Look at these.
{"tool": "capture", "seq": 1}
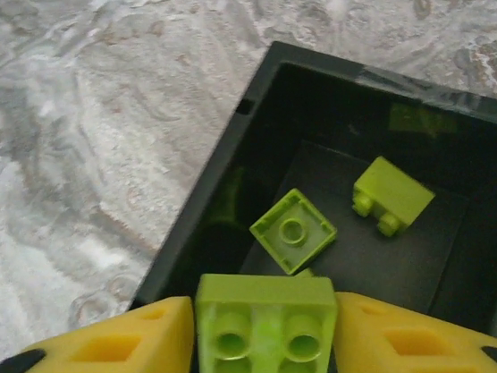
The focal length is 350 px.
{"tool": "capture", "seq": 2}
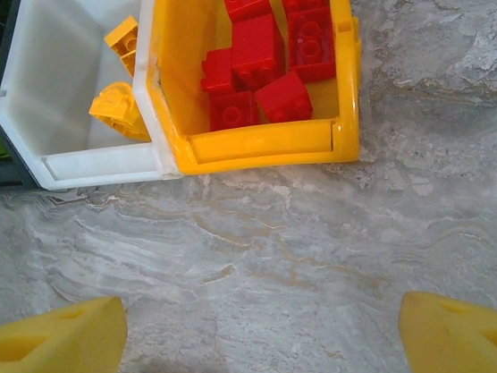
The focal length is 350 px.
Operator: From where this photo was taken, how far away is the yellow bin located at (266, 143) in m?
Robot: 0.218 m.
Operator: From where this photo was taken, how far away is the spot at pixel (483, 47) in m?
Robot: 0.231 m.
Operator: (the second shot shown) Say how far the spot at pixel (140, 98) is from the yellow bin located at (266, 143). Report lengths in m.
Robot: 0.082 m.
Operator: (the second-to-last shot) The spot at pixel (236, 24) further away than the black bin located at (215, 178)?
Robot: Yes.
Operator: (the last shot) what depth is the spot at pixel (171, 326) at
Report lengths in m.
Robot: 0.249 m.
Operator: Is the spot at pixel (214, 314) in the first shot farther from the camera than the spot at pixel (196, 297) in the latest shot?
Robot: No.
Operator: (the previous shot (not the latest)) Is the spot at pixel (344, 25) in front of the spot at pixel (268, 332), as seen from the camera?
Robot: No.
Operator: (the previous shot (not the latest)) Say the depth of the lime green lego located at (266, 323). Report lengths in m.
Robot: 0.081 m.
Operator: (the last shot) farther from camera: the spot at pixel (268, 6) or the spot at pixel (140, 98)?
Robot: The spot at pixel (268, 6).
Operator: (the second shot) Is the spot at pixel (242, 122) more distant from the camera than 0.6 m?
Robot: No.
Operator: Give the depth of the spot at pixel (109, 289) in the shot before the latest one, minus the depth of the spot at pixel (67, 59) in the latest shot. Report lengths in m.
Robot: -0.075 m.
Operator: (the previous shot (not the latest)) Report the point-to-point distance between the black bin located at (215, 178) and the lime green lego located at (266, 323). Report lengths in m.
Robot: 0.070 m.
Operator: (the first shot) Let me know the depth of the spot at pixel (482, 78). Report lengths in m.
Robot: 0.201 m.
